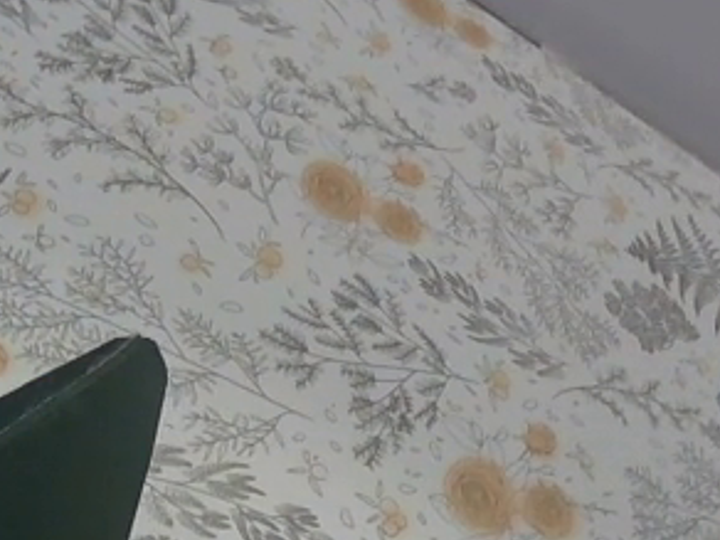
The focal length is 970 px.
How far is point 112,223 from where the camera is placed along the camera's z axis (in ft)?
1.514

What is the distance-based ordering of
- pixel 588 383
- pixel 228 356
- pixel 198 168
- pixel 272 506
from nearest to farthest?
pixel 272 506 → pixel 228 356 → pixel 198 168 → pixel 588 383

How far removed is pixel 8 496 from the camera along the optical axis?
4.13 inches

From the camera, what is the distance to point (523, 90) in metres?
0.671

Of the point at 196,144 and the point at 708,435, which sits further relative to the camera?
the point at 708,435

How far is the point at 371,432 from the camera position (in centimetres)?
46.2

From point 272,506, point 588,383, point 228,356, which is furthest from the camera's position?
point 588,383

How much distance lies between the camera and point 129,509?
143 mm

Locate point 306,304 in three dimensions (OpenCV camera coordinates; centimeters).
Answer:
(-2.5, 1.7, 48.6)

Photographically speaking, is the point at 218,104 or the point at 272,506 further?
the point at 218,104

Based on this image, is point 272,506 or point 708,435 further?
point 708,435

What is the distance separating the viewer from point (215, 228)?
0.487 m

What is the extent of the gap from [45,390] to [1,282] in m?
0.318

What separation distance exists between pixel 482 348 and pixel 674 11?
1.072ft

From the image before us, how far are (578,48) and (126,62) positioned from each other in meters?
0.366

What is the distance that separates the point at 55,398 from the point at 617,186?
587 millimetres

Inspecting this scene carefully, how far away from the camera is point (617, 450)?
52.6 centimetres

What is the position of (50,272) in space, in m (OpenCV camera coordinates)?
(-0.134, 0.001, 0.433)

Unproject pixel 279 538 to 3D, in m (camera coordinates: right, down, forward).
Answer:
(-0.033, 0.113, 0.414)

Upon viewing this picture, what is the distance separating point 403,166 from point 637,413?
198 mm

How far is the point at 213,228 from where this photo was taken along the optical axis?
486 millimetres

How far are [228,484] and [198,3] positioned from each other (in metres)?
0.289

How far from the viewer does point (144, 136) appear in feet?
1.633
